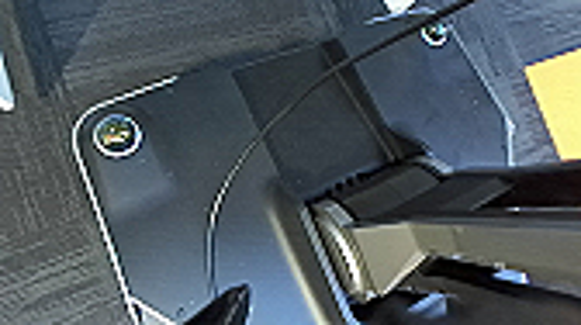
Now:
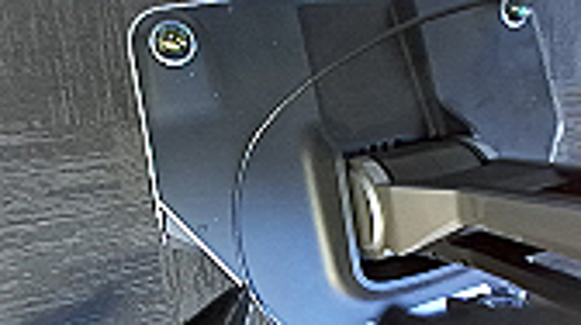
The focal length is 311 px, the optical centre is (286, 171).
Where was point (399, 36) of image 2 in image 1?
[336, 74]
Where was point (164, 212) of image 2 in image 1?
[136, 307]
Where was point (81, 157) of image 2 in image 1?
[53, 261]
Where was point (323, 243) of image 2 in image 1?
[309, 298]
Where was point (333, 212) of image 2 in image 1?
[310, 263]
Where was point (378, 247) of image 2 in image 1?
[362, 290]
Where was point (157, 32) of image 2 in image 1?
[98, 130]
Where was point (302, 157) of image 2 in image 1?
[268, 214]
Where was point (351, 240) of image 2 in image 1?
[335, 288]
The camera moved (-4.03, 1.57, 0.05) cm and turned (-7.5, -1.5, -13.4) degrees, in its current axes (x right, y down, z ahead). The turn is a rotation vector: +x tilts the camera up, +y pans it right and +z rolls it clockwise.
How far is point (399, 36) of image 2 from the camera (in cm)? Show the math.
In image 1: (336, 74)
Lens distortion: small
Without the rotation = (336, 74) rotated by (7.5, 1.5, 13.4) degrees = (374, 43)
Shift in x = 374 - 399 = -25 px
Pixels from centre = 374 - 286 = 88 px
Depth = (focal length * move right - pixels from centre * move ahead) / shift = (311 * (-4.03) - 88 * 0.05) / (-25) = (-1253.33 - 4.4) / (-25) = -1257.73 / (-25) = 50.3 cm
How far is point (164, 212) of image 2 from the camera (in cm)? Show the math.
In image 1: (136, 307)
Lens distortion: small
Without the rotation = (136, 307) rotated by (7.5, 1.5, 13.4) degrees = (130, 225)
Shift in x = 130 - 164 = -34 px
Pixels from centre = 130 - 286 = -156 px
Depth = (focal length * move right - pixels from centre * move ahead) / shift = (311 * (-4.03) - (-156) * 0.05) / (-34) = (-1253.33 - (-7.8)) / (-34) = -1245.53 / (-34) = 36.6 cm
